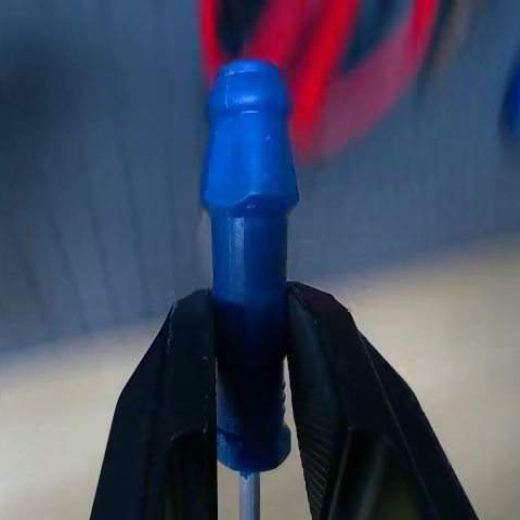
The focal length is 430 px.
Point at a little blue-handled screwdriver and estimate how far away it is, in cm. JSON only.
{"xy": [248, 283], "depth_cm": 8.8}
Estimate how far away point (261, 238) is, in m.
0.087
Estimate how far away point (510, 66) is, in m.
0.266
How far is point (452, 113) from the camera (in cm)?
27.4
